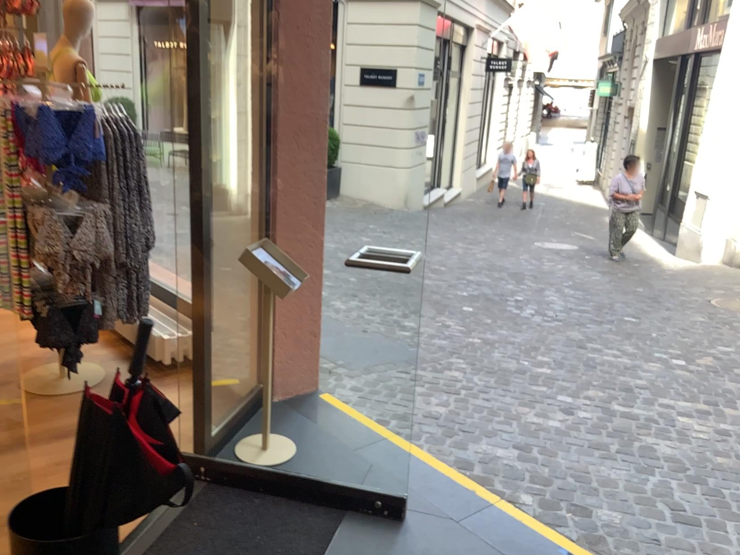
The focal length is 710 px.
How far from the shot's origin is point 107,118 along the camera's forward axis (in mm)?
3088

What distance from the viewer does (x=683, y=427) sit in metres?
3.91

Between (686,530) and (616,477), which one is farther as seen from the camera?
(616,477)

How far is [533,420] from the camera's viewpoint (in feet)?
12.5

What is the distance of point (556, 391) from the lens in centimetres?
437

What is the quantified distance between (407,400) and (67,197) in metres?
2.03

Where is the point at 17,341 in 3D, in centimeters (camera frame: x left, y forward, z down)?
(201, 403, 36)

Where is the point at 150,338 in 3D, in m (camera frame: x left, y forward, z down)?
(1.18, 3.82, 0.32)

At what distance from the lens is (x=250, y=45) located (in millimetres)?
3032

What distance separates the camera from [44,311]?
129 inches

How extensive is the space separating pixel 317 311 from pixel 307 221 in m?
0.48

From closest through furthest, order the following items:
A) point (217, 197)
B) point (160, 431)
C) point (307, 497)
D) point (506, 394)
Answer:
point (160, 431), point (307, 497), point (217, 197), point (506, 394)

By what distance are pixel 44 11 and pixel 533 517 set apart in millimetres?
3855

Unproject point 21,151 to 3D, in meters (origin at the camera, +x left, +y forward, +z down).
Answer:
(1.52, 3.09, -0.55)

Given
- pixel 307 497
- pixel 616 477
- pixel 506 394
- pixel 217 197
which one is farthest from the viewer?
pixel 506 394

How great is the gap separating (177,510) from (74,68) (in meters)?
2.03

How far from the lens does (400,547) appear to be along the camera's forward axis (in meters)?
2.41

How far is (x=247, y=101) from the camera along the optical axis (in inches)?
123

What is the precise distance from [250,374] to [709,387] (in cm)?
310

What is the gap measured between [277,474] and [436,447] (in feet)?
2.89

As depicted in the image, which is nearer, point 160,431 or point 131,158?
point 160,431

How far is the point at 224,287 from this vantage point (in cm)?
351
